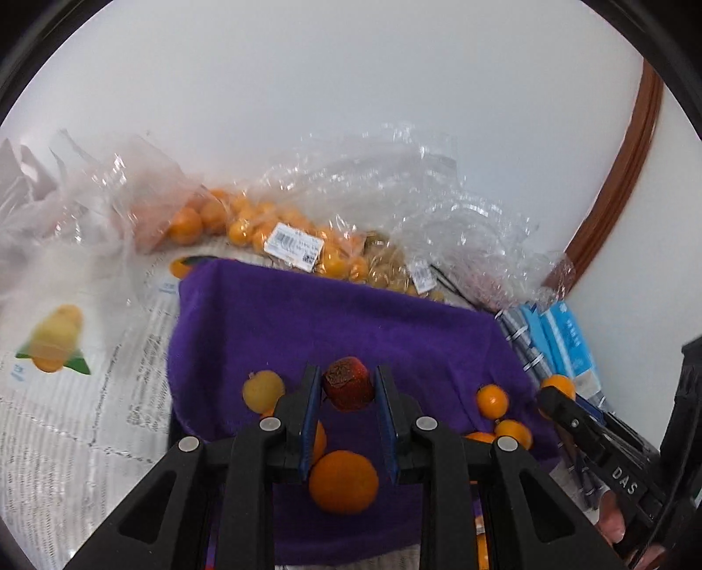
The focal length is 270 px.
Checking pixel (422, 346) against pixel (500, 232), the one with less depth is pixel (422, 346).
Pixel (176, 447) sits 6 centimetres from the camera.
From the viewpoint of this photo, pixel (316, 355) is 21 centimetres away.
A string stretched from pixel (422, 346) to pixel (487, 261) would measure 24 centimetres.
A straight line from pixel (316, 355) to pixel (312, 127) would be 27 centimetres long.
